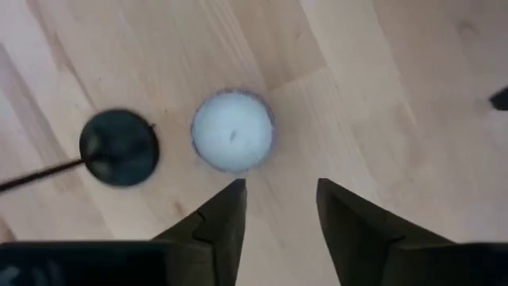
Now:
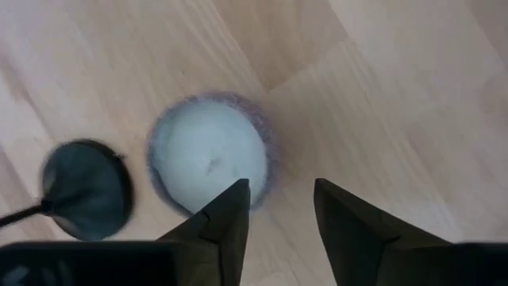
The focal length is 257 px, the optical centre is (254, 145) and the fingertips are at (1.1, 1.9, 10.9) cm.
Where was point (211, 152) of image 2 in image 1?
[234, 129]
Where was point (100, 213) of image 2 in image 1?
[131, 166]
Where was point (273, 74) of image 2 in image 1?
[274, 80]
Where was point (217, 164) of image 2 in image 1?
[237, 136]
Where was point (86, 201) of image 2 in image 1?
[122, 156]
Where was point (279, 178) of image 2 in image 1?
[275, 150]
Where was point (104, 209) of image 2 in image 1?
[135, 163]
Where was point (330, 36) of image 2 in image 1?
[315, 60]
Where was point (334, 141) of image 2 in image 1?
[310, 130]
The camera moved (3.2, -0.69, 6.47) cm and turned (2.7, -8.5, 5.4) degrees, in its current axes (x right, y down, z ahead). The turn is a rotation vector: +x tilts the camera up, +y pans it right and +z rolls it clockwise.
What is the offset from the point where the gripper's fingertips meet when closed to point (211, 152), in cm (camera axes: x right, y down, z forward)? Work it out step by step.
Match in image 1: (234, 129)
Lens distortion: small
Without the rotation = (234, 129) rotated by (-2.7, 8.5, -5.4) degrees = (271, 141)
Disparity in x = 271 - 211 = 60 px
Pixels from centre = 271 - 254 = 17 px
Depth = (focal length * move right - pixels from centre * move ahead) / disparity = (257 * 3.2 - 17 * 6.47) / 60 = (822.4 - 109.99) / 60 = 712.41 / 60 = 11.9 cm
Right of the camera = (x - centre x) * depth / focal length = (211 - 254) * 11.9 / 257 = -2.0 cm
Down from the camera = (y - centre y) * depth / focal length = (152 - 145) * 11.9 / 257 = 0.3 cm
From the fingertips = (right, down, depth) - fingertips = (-2.0, 0.3, 11.9) - (1.1, 1.9, 10.9) = (-3.1, -1.6, 1.0) cm
Would the fingertips close on that exact spot? maybe
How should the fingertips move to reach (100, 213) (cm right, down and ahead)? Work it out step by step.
Match in image 1: (131, 166)
Lens distortion: small
Without the rotation = (131, 166) rotated by (-2.7, 8.5, -5.4) degrees = (177, 186)
Disparity in x = 177 - 100 = 77 px
Pixels from centre = 177 - 254 = -77 px
Depth = (focal length * move right - pixels from centre * move ahead) / disparity = (257 * 3.2 - (-77) * 6.47) / 77 = (822.4 - (-498.19)) / 77 = 1320.59 / 77 = 17.2 cm
Right of the camera: about -10.5 cm
Down from the camera: about 4.6 cm
From the fingertips = (right, down, depth) - fingertips = (-10.5, 4.6, 17.2) - (1.1, 1.9, 10.9) = (-11.6, 2.7, 6.3) cm
Would the fingertips close on that exact spot? no
